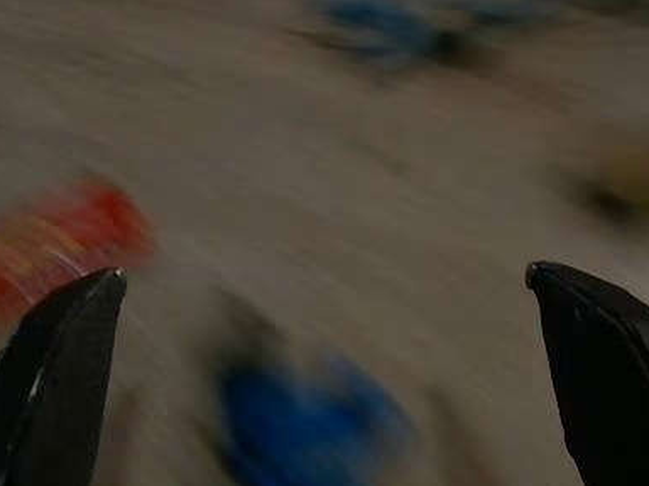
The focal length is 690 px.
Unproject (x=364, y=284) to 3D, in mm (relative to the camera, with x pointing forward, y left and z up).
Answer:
(183, -10, -11)

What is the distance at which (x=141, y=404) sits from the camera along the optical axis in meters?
0.154

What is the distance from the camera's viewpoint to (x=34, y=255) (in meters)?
0.180

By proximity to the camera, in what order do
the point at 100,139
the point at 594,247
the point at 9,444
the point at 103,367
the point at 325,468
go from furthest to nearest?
1. the point at 100,139
2. the point at 594,247
3. the point at 325,468
4. the point at 103,367
5. the point at 9,444

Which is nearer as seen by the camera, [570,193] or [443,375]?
[443,375]

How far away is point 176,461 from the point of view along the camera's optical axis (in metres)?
0.143

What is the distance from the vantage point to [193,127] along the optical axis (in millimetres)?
239

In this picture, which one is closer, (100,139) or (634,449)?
(634,449)

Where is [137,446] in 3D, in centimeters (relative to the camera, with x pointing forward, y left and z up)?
(14.7, 4.0, -4.3)

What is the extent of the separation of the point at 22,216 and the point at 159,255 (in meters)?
0.041

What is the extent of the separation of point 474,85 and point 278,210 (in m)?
0.097

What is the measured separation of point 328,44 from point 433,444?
0.594 feet

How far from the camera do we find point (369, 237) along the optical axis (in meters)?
0.197

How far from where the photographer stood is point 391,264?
0.189 metres

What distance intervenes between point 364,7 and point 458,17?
0.041 m

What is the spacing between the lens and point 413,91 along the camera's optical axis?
252 millimetres

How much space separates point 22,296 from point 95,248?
0.075 feet

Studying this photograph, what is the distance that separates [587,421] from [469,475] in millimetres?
53

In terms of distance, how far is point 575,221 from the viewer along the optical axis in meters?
0.201

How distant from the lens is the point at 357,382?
156 mm

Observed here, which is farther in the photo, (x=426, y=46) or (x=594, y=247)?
(x=426, y=46)

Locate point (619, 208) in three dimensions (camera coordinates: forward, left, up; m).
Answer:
(0.205, -0.085, 0.010)

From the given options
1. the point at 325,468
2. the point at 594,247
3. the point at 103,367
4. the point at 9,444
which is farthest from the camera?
the point at 594,247
